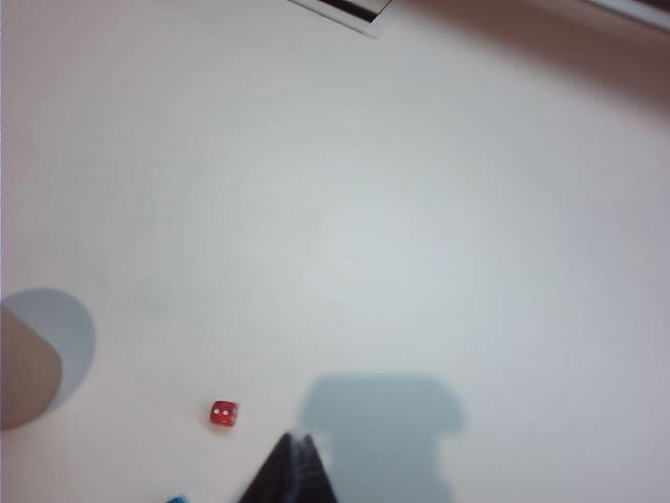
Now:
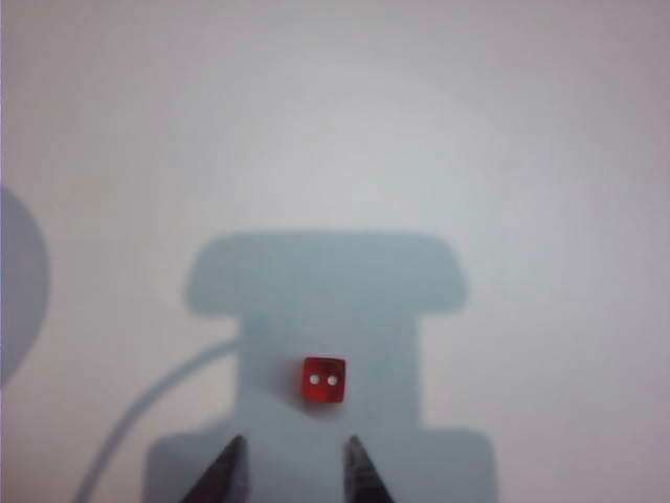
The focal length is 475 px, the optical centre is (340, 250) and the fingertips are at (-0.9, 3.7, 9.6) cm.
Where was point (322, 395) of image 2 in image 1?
[220, 421]
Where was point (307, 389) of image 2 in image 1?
[212, 416]
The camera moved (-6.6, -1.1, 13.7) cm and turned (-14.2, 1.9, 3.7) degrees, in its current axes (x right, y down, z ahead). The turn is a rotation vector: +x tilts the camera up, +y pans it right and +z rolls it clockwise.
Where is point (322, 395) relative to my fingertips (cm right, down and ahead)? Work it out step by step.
In image 1: (220, 421)
Lens distortion: small
With the camera's turn undone = (220, 421) rotated by (14.2, -1.9, -3.7) degrees = (217, 305)
Parallax in x = 217 − 322 = -105 px
Pixels from centre = 217 − 340 = -123 px
Depth = (focal length × move right − pixels from centre × move ahead) / parallax = (475 × (-6.6) − (-123) × 13.7) / (-105) = (-3135 − (-1685.1)) / (-105) = -1449.9 / (-105) = 13.8 cm
Right of the camera = (x − centre x) × depth / focal length = (322 − 340) × 13.8 / 475 = -0.5 cm
Down from the camera = (y − centre y) × depth / focal length = (395 − 250) × 13.8 / 475 = 4.2 cm
Offset = (right, down, depth) − fingertips = (-0.5, 4.2, 13.8) − (-0.9, 3.7, 9.6) = (0.4, 0.5, 4.2) cm
Would closing now pinch that exact spot? no
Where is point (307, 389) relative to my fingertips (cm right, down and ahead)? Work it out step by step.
In image 1: (212, 416)
Lens distortion: small
With the camera's turn undone = (212, 416) rotated by (14.2, -1.9, -3.7) degrees = (209, 301)
Parallax in x = 209 − 307 = -98 px
Pixels from centre = 209 − 340 = -131 px
Depth = (focal length × move right − pixels from centre × move ahead) / parallax = (475 × (-6.6) − (-131) × 13.7) / (-98) = (-3135 − (-1794.7)) / (-98) = -1340.3 / (-98) = 13.7 cm
Right of the camera = (x − centre x) × depth / focal length = (307 − 340) × 13.7 / 475 = -1.0 cm
Down from the camera = (y − centre y) × depth / focal length = (389 − 250) × 13.7 / 475 = 4.0 cm
Offset = (right, down, depth) − fingertips = (-1.0, 4.0, 13.7) − (-0.9, 3.7, 9.6) = (-0.1, 0.3, 4.1) cm
Would closing now pinch that exact spot? no
